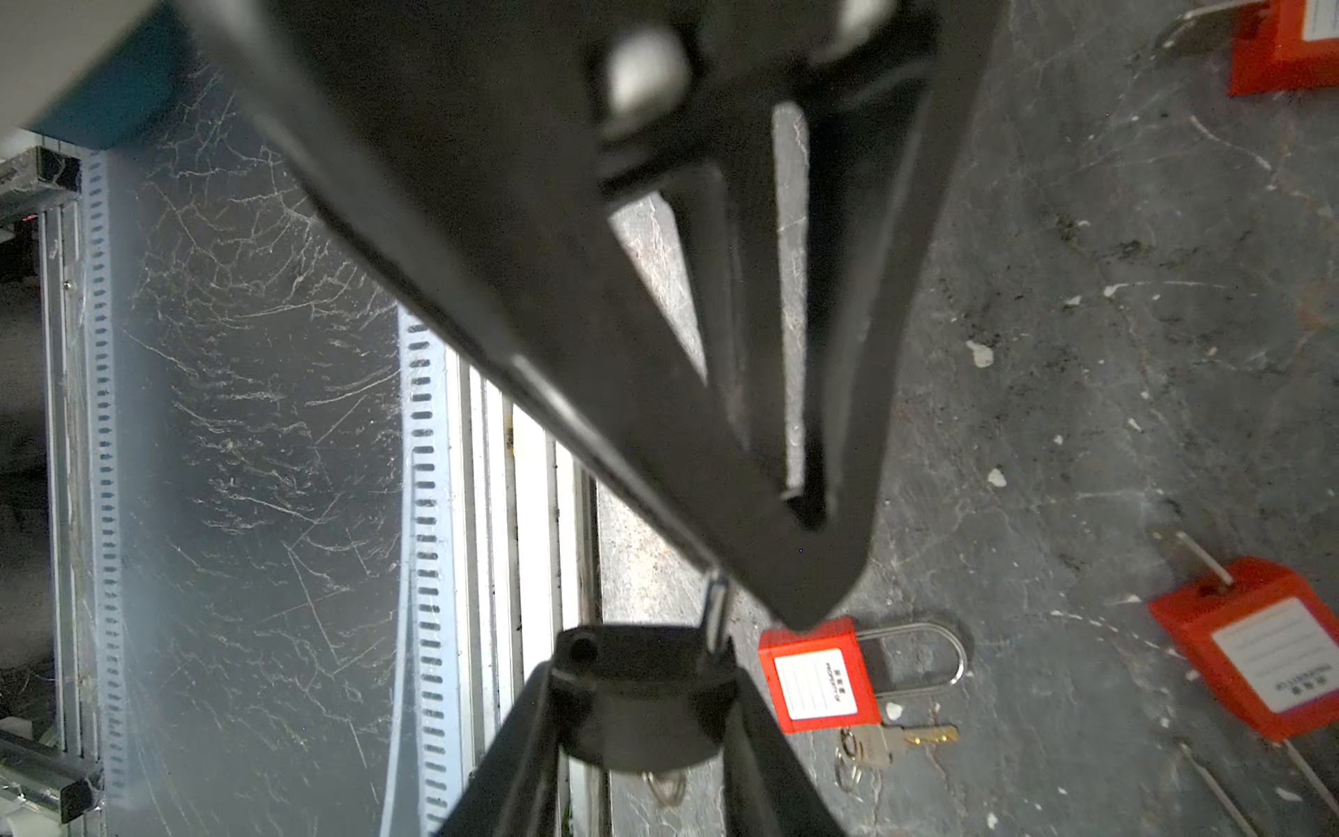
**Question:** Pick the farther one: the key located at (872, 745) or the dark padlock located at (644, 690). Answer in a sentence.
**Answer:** It would be the key.

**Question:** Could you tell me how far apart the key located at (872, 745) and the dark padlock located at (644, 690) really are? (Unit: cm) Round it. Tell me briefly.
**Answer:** Roughly 21 cm in a straight line.

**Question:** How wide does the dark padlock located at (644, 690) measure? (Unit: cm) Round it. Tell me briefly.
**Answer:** Approximately 3 cm.

